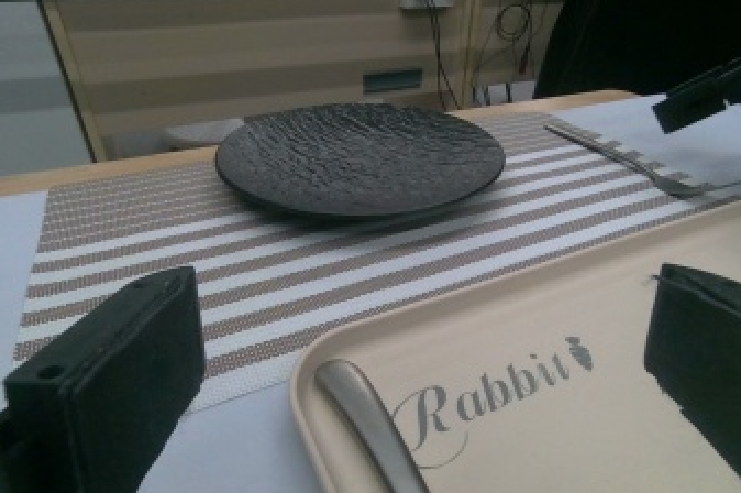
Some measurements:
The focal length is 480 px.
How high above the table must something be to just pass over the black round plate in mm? Its top is 24 mm up.
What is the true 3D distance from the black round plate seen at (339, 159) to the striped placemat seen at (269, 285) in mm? About 149 mm, straight-line.
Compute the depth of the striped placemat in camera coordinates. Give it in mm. 249 mm or so.
